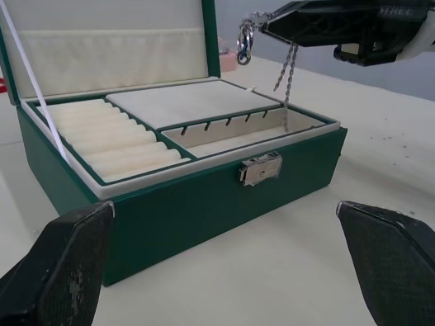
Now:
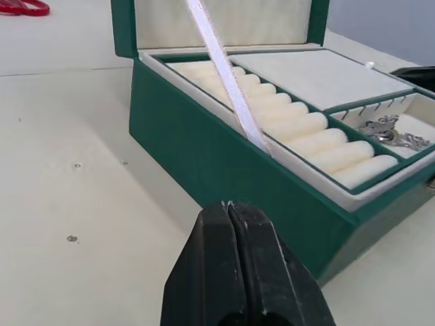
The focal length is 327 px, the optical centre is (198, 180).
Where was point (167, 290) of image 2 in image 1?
on the gripper
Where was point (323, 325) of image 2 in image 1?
on the gripper
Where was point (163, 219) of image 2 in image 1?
hidden
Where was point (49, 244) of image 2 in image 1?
out of view
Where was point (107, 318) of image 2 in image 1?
out of view
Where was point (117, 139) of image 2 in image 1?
[36, 210]
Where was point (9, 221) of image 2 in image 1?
out of view
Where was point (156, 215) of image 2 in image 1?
hidden
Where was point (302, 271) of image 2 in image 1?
on the gripper
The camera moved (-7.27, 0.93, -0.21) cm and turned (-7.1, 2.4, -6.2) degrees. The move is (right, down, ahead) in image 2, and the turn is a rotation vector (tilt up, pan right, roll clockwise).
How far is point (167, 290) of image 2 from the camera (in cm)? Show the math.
Same point in image 1: it moves with the camera, so can't triangulate
Estimated depth ≈ 6.7 cm
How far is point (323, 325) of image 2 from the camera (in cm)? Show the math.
Same point in image 1: it moves with the camera, so can't triangulate
Estimated depth ≈ 5.7 cm
